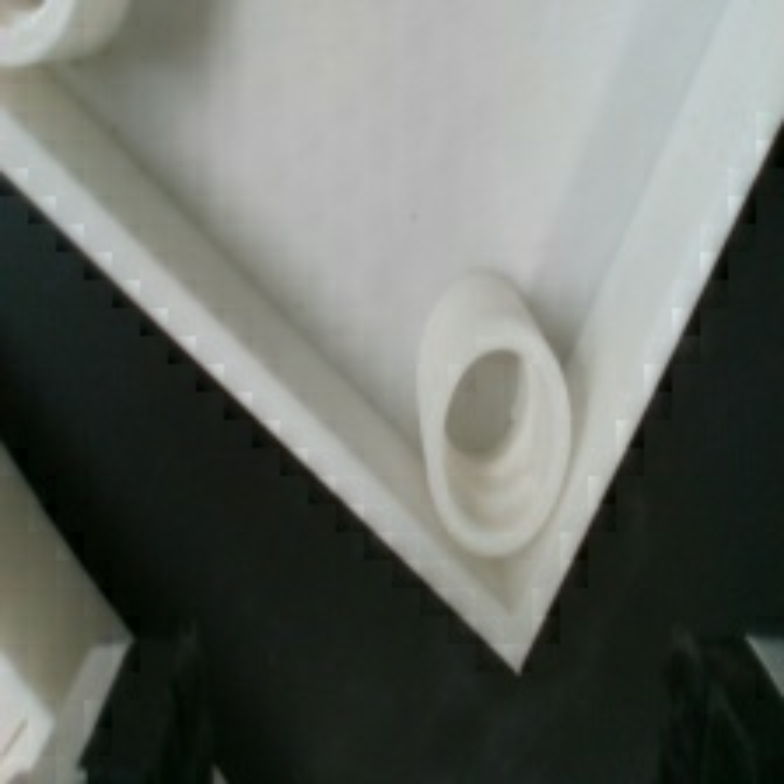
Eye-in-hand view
What is the distance between the camera and the round corner socket at (495, 502)? about 13.4 centimeters
I'd like to know the width of the round corner socket at (495, 502). about 3.3 centimeters
